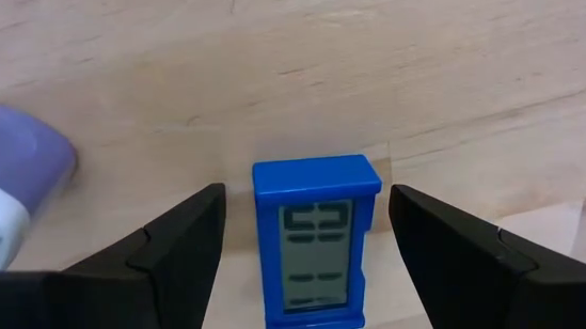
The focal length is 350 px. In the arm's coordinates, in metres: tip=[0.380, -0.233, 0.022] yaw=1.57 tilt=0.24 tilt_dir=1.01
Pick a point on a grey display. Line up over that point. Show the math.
Grey display: pixel (316, 238)
Spot straight below the gripper: (306, 200)
Offset right in the image ≈ 0.000 m
Offset up in the image ≈ -0.006 m
Image right, in the arm's axes = (cos(yaw), sin(yaw)) = (cos(1.57), sin(1.57)) = (0.001, 1.000)
Image up, in the arm's axes = (-sin(yaw), cos(yaw)) = (-1.000, 0.001)
Move = offset right × image right + offset up × image up = 0.000 × (0.001, 1.000) + (-0.006) × (-1.000, 0.001) = (0.006, 0.000) m
Target = tip + move = (0.380, -0.233) + (0.006, 0.000) = (0.386, -0.233) m
Distance to move = √(0.006² + 0.000²) = 0.006 m
Already lined up (within 0.02 m)? 0.006 < 0.02, so yes
